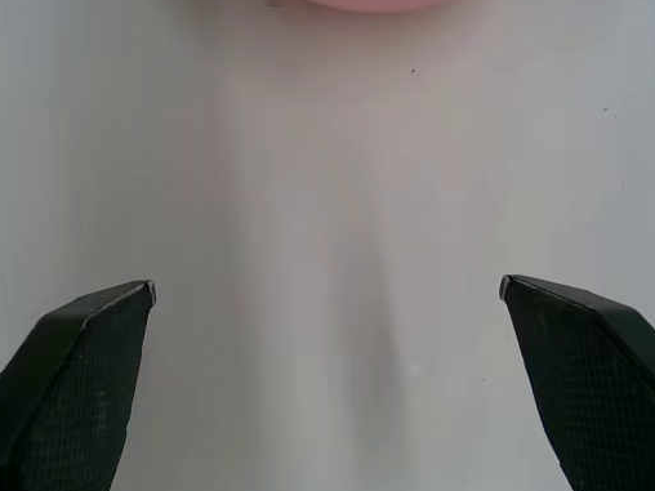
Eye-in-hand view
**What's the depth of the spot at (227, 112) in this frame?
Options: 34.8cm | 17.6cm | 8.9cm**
17.6cm

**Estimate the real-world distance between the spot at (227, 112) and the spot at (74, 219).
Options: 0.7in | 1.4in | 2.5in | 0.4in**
2.5in

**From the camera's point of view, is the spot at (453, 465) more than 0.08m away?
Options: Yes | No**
Yes

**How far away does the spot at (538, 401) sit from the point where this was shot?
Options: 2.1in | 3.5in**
3.5in

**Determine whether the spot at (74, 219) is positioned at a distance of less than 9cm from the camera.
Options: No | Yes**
No

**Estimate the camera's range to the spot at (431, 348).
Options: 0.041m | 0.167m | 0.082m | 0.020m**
0.167m

